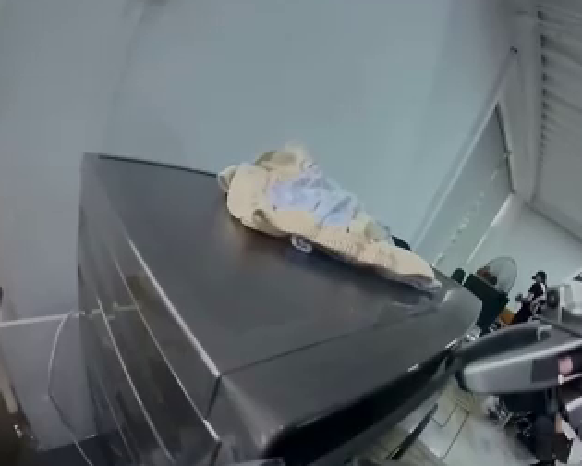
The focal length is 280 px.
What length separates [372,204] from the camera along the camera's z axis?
145.2 centimetres

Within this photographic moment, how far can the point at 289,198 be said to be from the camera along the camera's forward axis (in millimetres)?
355

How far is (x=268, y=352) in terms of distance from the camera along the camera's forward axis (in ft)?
0.392

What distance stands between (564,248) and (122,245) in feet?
20.325

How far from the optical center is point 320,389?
106 millimetres

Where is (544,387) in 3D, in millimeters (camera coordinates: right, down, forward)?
(196, 102, 140)

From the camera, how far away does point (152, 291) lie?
14.1 centimetres

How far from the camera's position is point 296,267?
0.241m

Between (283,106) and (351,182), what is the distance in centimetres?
50.1

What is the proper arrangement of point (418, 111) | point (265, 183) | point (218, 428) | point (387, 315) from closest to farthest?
point (218, 428)
point (387, 315)
point (265, 183)
point (418, 111)

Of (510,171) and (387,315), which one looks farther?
(510,171)

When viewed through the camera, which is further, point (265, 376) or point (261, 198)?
point (261, 198)

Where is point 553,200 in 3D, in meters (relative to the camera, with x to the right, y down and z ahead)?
(4.591, -0.951, 3.976)

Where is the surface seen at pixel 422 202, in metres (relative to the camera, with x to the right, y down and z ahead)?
(0.890, -0.246, 1.863)

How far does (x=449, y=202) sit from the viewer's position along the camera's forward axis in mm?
2611

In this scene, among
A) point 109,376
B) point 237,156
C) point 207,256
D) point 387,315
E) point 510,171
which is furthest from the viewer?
point 510,171

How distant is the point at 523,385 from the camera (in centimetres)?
14.7

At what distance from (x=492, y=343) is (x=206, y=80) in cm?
79.9

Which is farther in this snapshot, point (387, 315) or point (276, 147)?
point (276, 147)

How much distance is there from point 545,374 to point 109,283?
36.3 centimetres

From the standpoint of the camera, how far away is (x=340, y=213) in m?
0.331

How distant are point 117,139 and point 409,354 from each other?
2.424 ft

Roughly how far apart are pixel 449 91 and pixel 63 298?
188.9 cm
